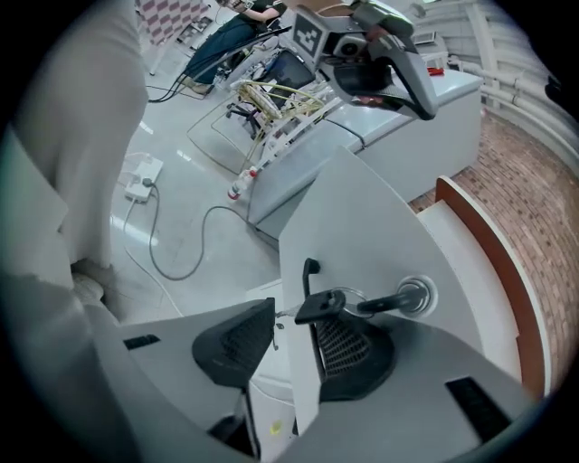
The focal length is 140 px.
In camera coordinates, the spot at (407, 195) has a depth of 0.660 meters.
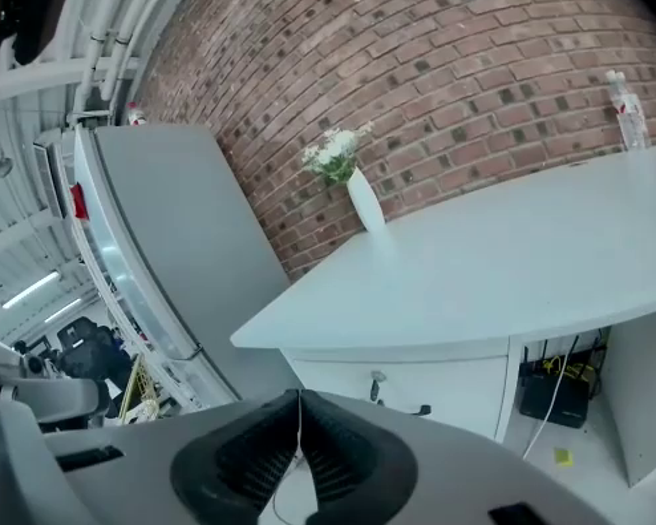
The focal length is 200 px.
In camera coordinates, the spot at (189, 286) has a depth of 0.514 meters.
